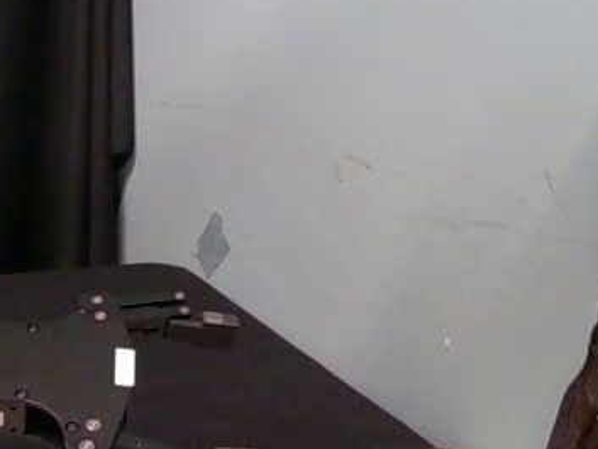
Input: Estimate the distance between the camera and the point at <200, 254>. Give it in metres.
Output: 0.759 meters
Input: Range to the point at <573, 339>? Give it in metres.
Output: 0.415 meters
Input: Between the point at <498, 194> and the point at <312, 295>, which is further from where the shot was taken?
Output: The point at <312, 295>
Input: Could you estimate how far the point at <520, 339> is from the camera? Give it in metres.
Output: 0.443 meters
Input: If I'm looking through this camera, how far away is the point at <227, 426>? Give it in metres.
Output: 0.473 meters
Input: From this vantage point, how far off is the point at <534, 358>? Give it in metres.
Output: 0.436 meters
